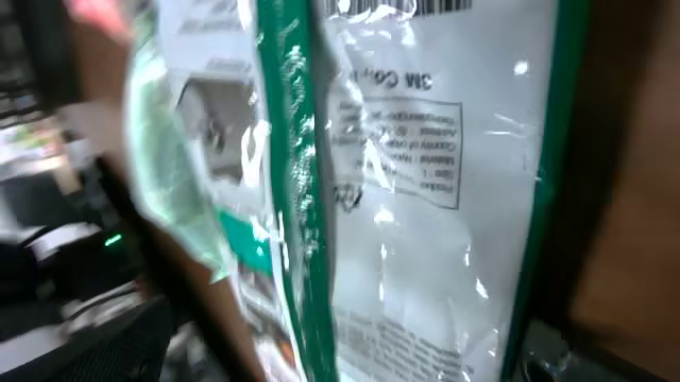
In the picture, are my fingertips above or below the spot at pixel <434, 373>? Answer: above
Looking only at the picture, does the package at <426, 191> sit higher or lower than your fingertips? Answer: higher
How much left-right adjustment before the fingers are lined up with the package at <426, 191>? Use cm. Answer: right by 2.0
